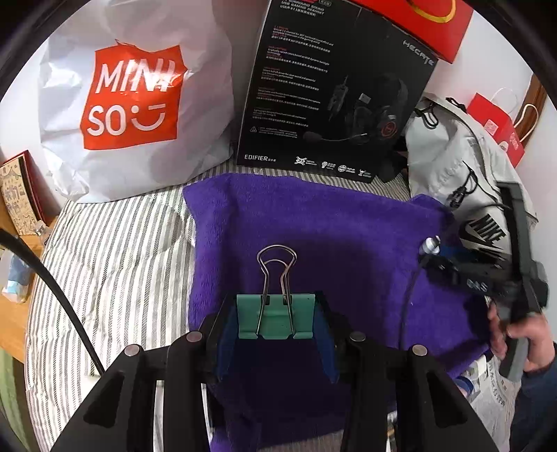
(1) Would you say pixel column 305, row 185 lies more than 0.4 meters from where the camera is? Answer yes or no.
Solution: No.
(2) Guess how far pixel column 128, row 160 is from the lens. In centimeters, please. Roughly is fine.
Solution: 14
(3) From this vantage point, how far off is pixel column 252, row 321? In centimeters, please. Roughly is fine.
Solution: 11
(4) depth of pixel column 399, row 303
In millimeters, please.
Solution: 183
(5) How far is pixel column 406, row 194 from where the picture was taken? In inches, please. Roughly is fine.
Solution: 13
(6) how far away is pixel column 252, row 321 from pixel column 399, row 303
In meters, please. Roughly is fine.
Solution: 0.16
